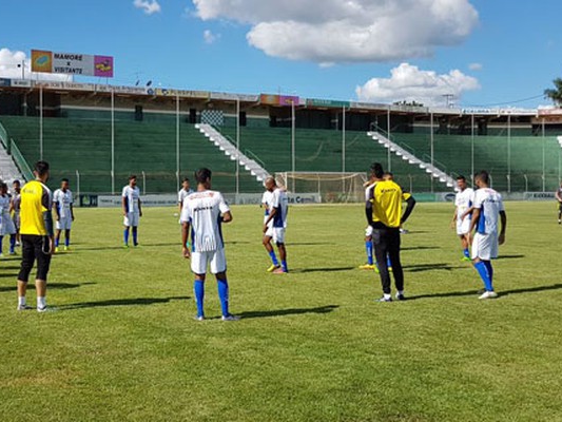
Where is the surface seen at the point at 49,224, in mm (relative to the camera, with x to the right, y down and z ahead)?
(-3335, 189, 9636)

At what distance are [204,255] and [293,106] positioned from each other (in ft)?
191

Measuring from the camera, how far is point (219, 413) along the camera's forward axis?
5402mm

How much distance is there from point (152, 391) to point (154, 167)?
1988 inches

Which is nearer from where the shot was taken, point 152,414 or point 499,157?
point 152,414

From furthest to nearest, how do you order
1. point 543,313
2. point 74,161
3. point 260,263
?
point 74,161 > point 260,263 > point 543,313

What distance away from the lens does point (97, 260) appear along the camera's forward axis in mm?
16353

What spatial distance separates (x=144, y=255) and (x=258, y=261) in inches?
126

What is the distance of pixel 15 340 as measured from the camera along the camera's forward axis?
311 inches

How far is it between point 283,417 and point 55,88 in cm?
5889

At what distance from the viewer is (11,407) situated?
5.54 meters

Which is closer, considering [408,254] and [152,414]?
[152,414]

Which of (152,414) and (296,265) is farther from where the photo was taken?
(296,265)

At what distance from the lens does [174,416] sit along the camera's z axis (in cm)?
535

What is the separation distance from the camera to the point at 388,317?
9.24 meters

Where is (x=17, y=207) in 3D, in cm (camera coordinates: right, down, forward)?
(-714, -10, 1816)

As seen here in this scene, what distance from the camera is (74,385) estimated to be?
613cm

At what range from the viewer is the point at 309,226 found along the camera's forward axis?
2889 cm

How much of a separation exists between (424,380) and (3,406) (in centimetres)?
370

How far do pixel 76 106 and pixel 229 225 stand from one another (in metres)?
40.2

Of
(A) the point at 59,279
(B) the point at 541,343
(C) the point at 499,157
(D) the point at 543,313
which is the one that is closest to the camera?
(B) the point at 541,343

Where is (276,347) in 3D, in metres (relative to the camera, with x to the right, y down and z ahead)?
(-0.05, 1.52, 7.49)

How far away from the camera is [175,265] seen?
15.2m
